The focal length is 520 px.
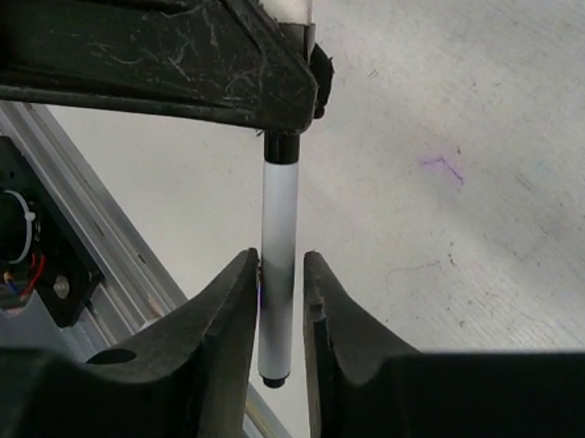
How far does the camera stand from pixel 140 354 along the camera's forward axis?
0.08 m

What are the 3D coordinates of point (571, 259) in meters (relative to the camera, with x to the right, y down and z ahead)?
(0.131, 0.019, 0.239)

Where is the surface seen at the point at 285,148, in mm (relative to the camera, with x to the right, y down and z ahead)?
(-2, -18, 132)

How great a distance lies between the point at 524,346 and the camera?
0.824ft

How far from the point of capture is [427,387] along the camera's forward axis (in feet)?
0.11

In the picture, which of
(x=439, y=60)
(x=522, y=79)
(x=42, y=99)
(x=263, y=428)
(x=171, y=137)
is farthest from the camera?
(x=171, y=137)

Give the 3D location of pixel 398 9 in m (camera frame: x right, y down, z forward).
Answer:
(0.059, -0.117, 0.283)

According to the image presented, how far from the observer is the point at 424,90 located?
0.28 m

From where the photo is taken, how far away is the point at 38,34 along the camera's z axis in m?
0.11

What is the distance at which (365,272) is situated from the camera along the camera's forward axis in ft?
0.98

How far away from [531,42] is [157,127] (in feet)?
0.86

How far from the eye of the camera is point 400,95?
0.28 m

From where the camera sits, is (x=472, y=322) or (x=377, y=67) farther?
(x=377, y=67)

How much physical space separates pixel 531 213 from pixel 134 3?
0.21 metres

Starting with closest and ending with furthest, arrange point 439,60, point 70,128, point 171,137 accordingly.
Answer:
point 439,60 < point 171,137 < point 70,128

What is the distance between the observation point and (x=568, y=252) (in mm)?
240

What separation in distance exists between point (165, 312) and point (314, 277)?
29.3 centimetres

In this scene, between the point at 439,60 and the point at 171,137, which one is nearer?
the point at 439,60

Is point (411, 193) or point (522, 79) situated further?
point (411, 193)

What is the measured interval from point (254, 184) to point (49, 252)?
0.747 ft

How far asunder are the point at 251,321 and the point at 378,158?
0.615ft

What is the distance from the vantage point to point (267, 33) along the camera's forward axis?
10.7cm
